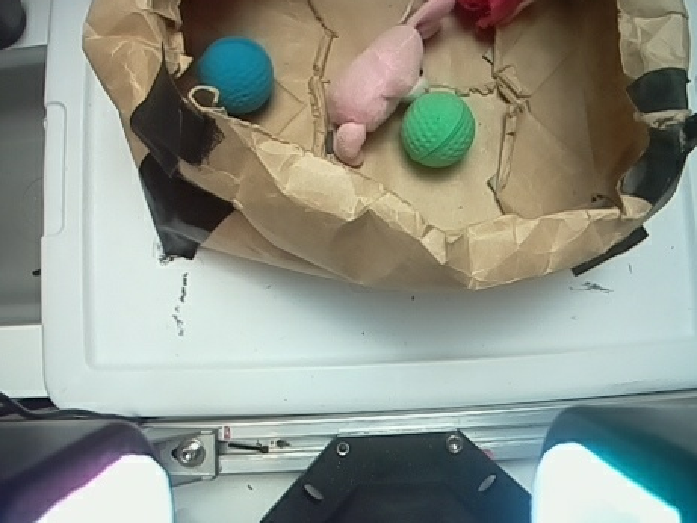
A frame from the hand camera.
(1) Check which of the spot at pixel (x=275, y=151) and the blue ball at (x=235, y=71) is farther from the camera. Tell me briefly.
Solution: The blue ball at (x=235, y=71) sits farther back.
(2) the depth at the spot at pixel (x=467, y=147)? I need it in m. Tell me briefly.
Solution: I'd estimate 0.292 metres.
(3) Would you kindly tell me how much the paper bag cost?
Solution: Sorry, I can't tell from the photo.
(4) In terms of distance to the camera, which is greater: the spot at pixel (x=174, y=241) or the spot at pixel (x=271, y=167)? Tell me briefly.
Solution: I think the spot at pixel (x=174, y=241).
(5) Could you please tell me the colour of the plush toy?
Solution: The plush toy is pink.
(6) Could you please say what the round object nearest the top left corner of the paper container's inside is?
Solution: It is a blue ball with a textured surface.
